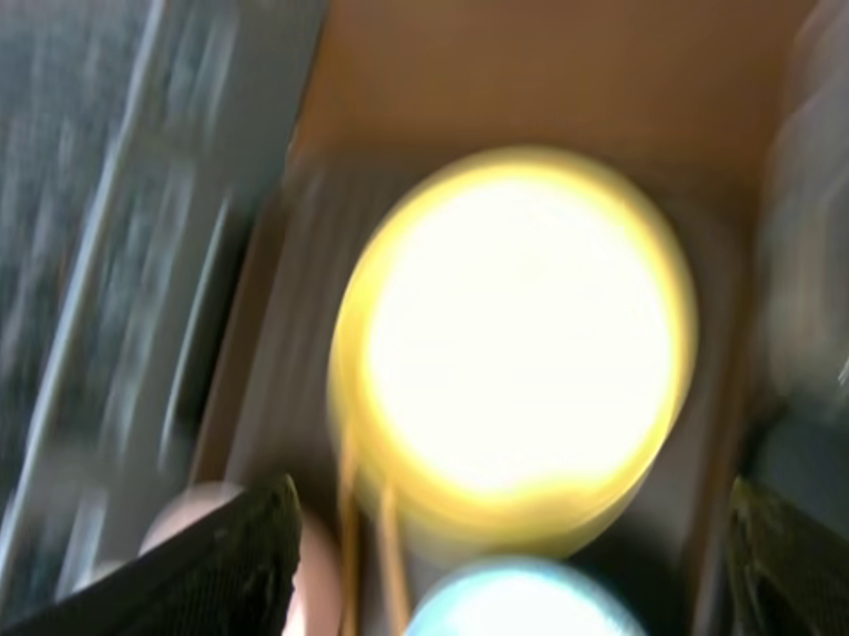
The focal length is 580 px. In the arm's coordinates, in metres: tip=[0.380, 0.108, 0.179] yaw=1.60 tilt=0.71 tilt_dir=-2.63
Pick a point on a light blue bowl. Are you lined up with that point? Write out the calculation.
Light blue bowl: pixel (524, 598)
Spot straight below the gripper: (656, 462)
Gap right in the picture: about -0.050 m
Gap up in the picture: about -0.054 m
Picture right, in the arm's axes = (cos(yaw), sin(yaw)) = (cos(1.60), sin(1.60)) = (-0.029, 1.000)
Picture up, in the arm's axes = (-sin(yaw), cos(yaw)) = (-1.000, -0.029)
Move = gap right * picture right + gap up * picture up = -0.050 * (-0.029, 1.000) + (-0.054) * (-1.000, -0.029) = (0.055, -0.048) m
Goal = tip + move = (0.380, 0.108) + (0.055, -0.048) = (0.435, 0.060) m
Distance to move = sqrt(0.055^2 + (-0.048)^2) = 0.073 m
Lined up (within 0.02 m)? 0.073 >= 0.02, so no
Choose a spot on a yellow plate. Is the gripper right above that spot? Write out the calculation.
Yellow plate: pixel (513, 352)
Spot straight below the gripper: (656, 462)
Gap right in the picture: about -0.070 m
Gap up in the picture: about 0.053 m
Picture right, in the arm's axes = (cos(yaw), sin(yaw)) = (cos(1.60), sin(1.60)) = (-0.029, 1.000)
Picture up, in the arm's axes = (-sin(yaw), cos(yaw)) = (-1.000, -0.029)
Move = gap right * picture right + gap up * picture up = -0.070 * (-0.029, 1.000) + 0.053 * (-1.000, -0.029) = (-0.051, -0.072) m
Goal = tip + move = (0.380, 0.108) + (-0.051, -0.072) = (0.329, 0.036) m
Distance to move = sqrt((-0.051)^2 + (-0.072)^2) = 0.088 m
Lined up (within 0.02 m)? 0.088 >= 0.02, so no
